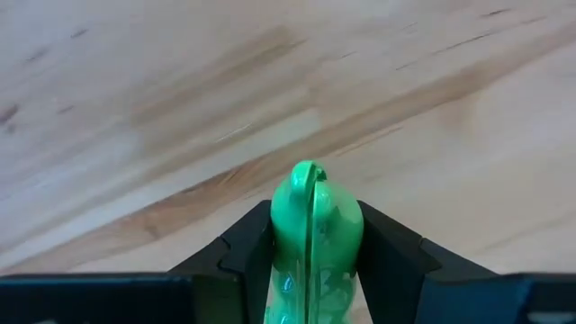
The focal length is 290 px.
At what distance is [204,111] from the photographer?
109 millimetres

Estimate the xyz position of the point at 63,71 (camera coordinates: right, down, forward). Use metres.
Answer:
(-0.079, -0.033, 0.100)

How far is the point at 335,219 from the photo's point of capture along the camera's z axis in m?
0.080

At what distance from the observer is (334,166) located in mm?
121

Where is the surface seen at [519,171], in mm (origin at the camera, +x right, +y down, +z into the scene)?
(102, 3, 129)

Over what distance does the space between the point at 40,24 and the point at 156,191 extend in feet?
0.221

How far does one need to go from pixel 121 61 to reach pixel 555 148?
0.179 m

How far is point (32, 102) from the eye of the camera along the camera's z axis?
103mm

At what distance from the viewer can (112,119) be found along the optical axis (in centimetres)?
10.7

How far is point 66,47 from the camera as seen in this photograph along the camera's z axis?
0.097 m

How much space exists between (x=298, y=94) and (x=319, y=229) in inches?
2.09

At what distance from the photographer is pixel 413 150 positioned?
12.1 cm

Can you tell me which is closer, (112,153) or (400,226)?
(400,226)

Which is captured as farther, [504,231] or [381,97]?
[504,231]

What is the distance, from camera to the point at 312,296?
0.282 feet

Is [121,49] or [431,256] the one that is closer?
[431,256]

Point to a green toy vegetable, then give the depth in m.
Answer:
(316, 220), 0.079 m

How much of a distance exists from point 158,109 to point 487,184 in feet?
0.466
